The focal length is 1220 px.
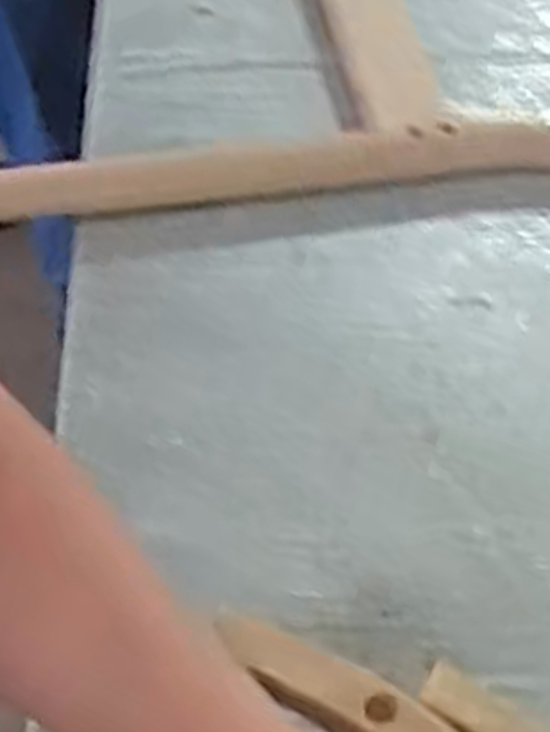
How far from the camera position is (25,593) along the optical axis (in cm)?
43.6

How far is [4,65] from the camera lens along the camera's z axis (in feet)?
4.506

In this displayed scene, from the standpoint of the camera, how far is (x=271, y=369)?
0.762 meters

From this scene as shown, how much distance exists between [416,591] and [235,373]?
0.186 meters

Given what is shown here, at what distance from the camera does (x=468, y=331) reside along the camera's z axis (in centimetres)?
78.5

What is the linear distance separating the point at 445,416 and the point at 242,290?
16.1 cm

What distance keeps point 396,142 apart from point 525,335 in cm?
17.7

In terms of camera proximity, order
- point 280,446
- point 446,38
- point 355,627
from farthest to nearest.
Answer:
point 446,38 > point 280,446 > point 355,627

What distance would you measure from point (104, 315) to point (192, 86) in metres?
0.235

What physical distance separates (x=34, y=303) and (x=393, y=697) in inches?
14.62

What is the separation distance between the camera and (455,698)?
0.546 m

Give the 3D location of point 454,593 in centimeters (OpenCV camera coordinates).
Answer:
(9.9, 12.6, 66.2)

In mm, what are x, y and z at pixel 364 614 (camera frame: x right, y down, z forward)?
(48, 135, 651)

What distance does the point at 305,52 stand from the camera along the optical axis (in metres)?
0.958

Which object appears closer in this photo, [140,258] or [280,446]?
[280,446]

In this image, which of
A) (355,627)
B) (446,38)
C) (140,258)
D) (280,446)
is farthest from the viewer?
(446,38)

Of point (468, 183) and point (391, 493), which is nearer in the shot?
point (391, 493)

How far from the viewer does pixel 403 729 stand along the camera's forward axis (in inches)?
20.72

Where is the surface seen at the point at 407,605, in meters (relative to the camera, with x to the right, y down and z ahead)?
(0.072, 0.131, 0.655)

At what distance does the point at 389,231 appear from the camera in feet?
2.743

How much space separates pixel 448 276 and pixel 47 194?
0.900 feet

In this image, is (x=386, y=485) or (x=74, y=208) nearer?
(x=386, y=485)

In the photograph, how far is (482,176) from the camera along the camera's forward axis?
0.873 metres
